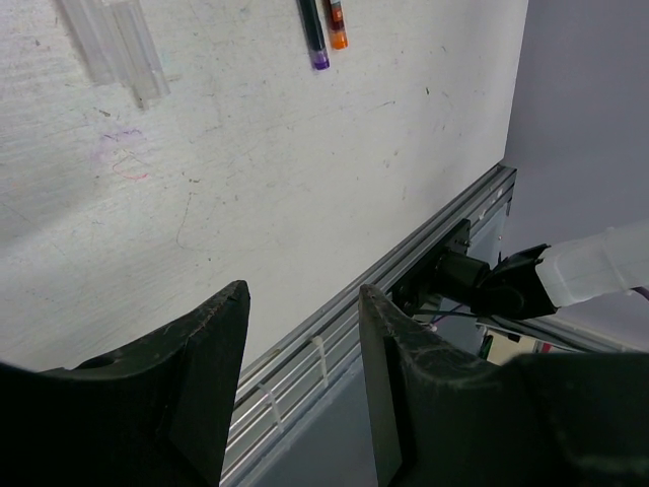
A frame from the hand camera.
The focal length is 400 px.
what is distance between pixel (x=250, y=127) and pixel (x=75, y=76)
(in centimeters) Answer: 9.8cm
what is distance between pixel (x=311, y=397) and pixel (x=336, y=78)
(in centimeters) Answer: 29.7cm
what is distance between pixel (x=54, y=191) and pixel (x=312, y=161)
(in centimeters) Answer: 17.0cm
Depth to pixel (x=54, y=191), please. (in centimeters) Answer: 17.2cm
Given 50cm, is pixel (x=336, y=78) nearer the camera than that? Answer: yes
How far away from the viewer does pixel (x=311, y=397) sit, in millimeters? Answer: 401mm
